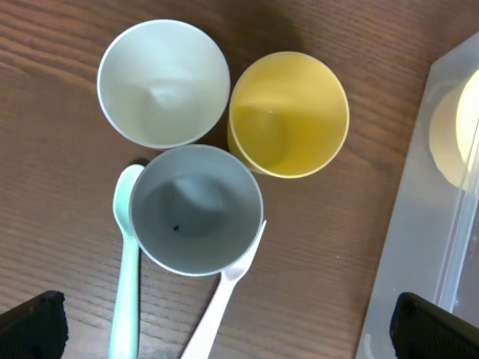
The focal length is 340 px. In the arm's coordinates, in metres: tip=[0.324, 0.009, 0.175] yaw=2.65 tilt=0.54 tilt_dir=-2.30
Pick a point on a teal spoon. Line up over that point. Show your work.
Teal spoon: at (122, 351)
Where the gripper would land: (195, 254)
Error right in the image ~ -0.052 m
Error up in the image ~ -0.082 m
Image right, in the arm's axes = (cos(yaw), sin(yaw)) = (cos(2.65), sin(2.65)) = (-0.882, 0.472)
Image up, in the arm's axes = (-sin(yaw), cos(yaw)) = (-0.472, -0.882)
Move = error right * image right + error up * image up = -0.052 * (-0.882, 0.472) + (-0.082) * (-0.472, -0.882) = (0.085, 0.048) m
Target = tip + move = (0.324, 0.009) + (0.085, 0.048) = (0.409, 0.057) m
Length of the move = sqrt(0.085**2 + 0.048**2) = 0.098 m
Lined up before moving (within 0.02 m)? 0.098 >= 0.02, so no
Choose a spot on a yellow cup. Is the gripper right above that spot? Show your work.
Yellow cup: at (288, 106)
Where the gripper would land: (195, 254)
Error right in the image ~ 0.075 m
Error up in the image ~ 0.112 m
Image right, in the arm's axes = (cos(yaw), sin(yaw)) = (cos(2.65), sin(2.65)) = (-0.882, 0.472)
Image up, in the arm's axes = (-sin(yaw), cos(yaw)) = (-0.472, -0.882)
Move = error right * image right + error up * image up = 0.075 * (-0.882, 0.472) + 0.112 * (-0.472, -0.882) = (-0.119, -0.063) m
Target = tip + move = (0.324, 0.009) + (-0.119, -0.063) = (0.205, -0.054) m
Length of the move = sqrt((-0.119)**2 + (-0.063)**2) = 0.135 m
Lined up (within 0.02 m)? 0.135 >= 0.02, so no
